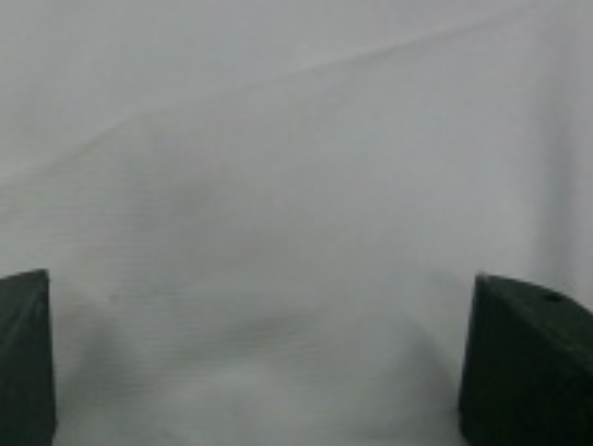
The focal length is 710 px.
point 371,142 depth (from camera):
13 cm
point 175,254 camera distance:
12 cm
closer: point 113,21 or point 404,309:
point 404,309
